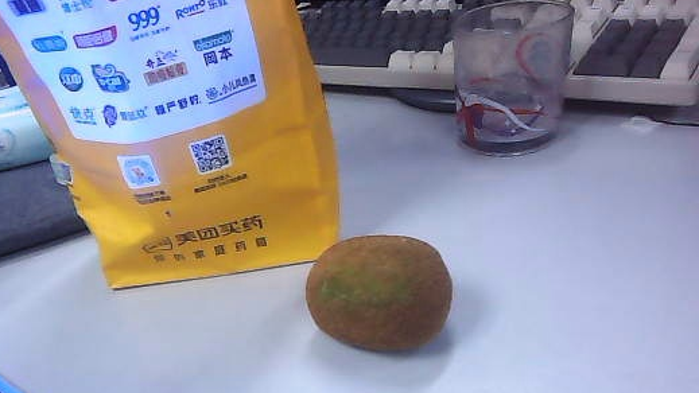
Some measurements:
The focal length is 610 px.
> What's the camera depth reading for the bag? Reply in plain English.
Looks like 31cm.
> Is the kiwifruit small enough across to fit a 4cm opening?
no
